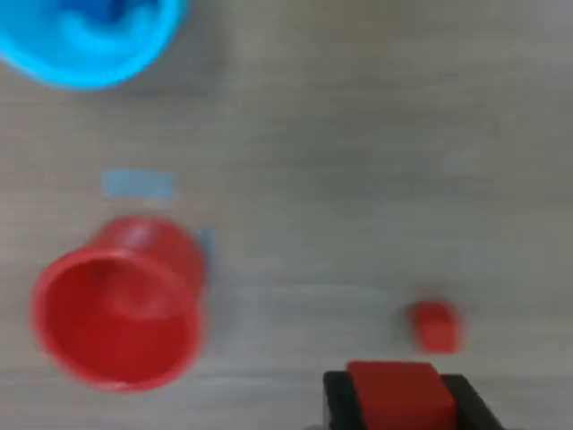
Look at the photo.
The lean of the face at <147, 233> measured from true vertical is 7°.
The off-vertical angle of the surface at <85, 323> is 3°.
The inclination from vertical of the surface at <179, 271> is 11°.
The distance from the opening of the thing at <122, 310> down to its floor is 6.8 centimeters.
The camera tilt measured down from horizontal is 68°.
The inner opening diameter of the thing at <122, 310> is 8.4 centimeters.
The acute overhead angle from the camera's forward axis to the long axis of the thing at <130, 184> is 89°.
